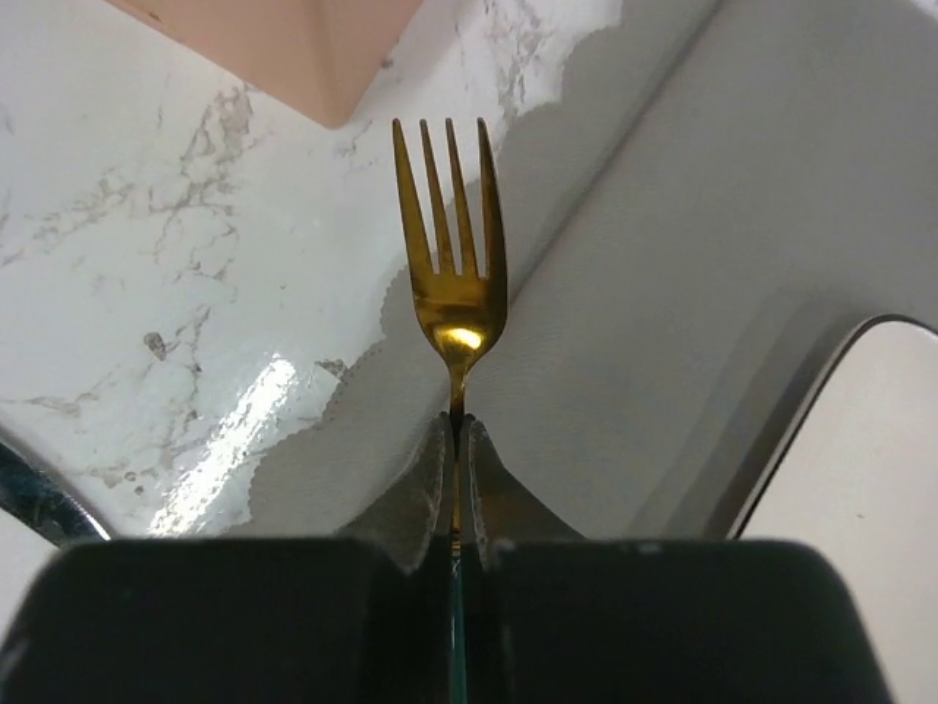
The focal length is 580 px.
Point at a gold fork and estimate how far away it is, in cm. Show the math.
Position in the image: (460, 307)
Opposite edges: (411, 283), (506, 271)
Size in the image = √((506 − 411)² + (283 − 271)²) = 96 px
Physical size ≈ 2.3 cm
Depth = focal length × physical size / size in the image = 580 × 2.3 / 96 = 13.9 cm
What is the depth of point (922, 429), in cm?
20.8
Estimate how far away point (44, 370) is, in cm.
19.2
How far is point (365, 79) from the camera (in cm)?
20.7
